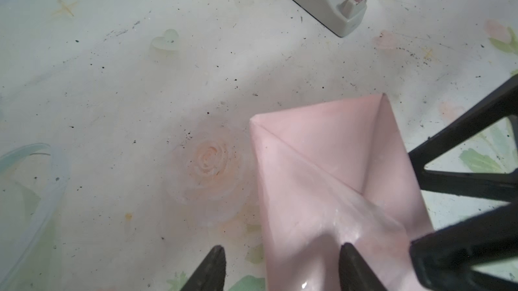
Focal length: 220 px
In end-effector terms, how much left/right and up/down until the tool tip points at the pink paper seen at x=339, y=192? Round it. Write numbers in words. three centimetres right; two centimetres up
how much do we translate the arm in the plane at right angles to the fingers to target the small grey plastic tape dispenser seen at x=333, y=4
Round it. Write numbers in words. seven centimetres right; ten centimetres up
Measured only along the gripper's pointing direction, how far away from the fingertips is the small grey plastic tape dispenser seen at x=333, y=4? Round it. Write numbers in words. twenty-seven centimetres
